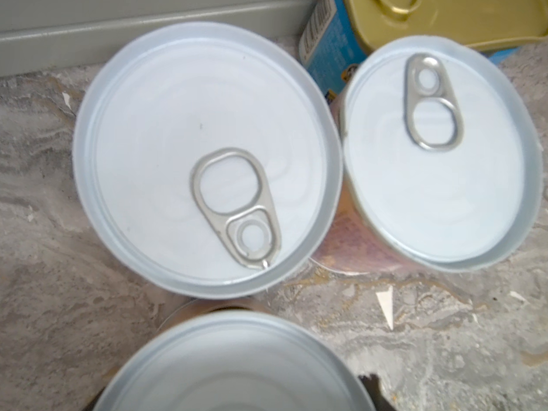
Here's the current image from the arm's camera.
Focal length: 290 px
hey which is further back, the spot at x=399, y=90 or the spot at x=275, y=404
The spot at x=399, y=90.
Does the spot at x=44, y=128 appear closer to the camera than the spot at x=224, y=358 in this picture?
No.
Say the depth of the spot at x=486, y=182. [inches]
Approx. 4.4 inches.
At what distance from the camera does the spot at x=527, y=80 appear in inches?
Approx. 8.7 inches.
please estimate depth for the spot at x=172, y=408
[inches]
Approx. 2.5 inches.
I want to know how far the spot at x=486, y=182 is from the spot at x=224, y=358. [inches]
Approx. 4.0 inches.
